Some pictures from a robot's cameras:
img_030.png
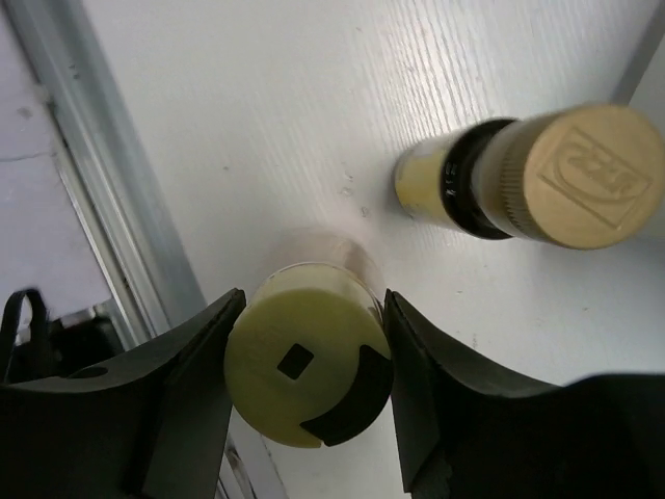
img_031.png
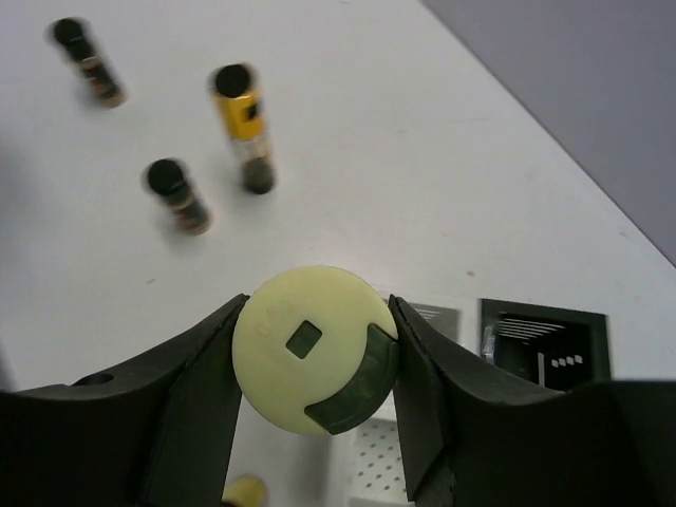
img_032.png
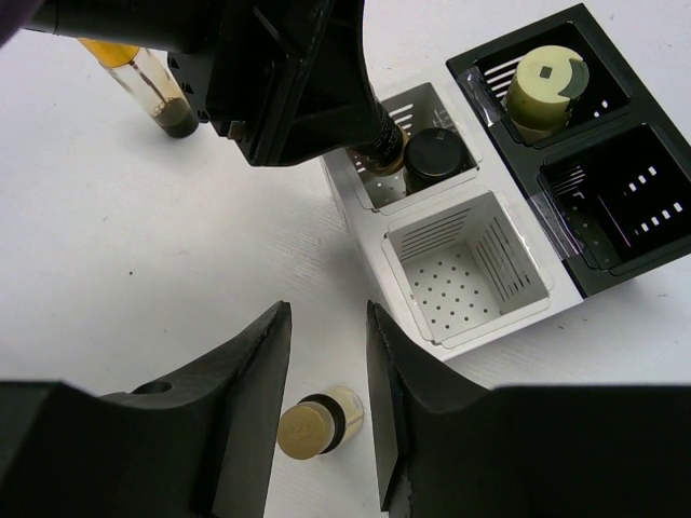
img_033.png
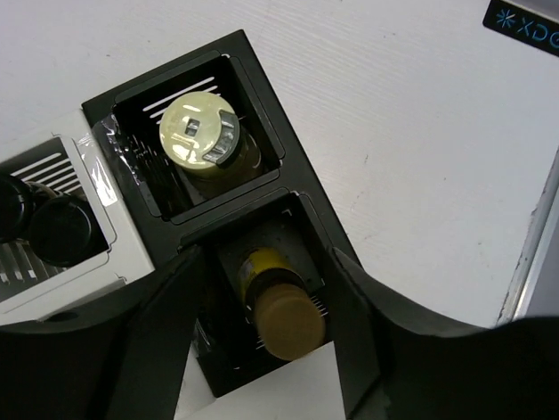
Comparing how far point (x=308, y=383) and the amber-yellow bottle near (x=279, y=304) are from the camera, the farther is point (x=308, y=383).
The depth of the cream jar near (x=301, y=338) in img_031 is 11.2 cm.
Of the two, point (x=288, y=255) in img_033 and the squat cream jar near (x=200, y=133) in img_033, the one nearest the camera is the squat cream jar near (x=200, y=133) in img_033.
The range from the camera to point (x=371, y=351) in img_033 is 7.9 cm.
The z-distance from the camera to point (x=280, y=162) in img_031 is 52.5 cm.
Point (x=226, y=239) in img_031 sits 48.8 cm from the camera.
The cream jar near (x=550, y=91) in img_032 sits 28.1 cm from the camera.
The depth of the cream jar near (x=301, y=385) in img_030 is 11.0 cm.
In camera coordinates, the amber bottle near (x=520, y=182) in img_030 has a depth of 7.7 cm.
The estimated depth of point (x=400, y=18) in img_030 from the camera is 20.8 cm.
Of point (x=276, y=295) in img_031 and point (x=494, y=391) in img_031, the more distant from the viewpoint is point (x=276, y=295) in img_031.
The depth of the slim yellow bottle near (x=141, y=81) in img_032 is 38.2 cm.
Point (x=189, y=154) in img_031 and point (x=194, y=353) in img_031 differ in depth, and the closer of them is point (x=194, y=353) in img_031.
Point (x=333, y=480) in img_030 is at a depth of 25.8 cm.
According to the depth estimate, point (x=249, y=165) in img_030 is 22.4 cm from the camera.
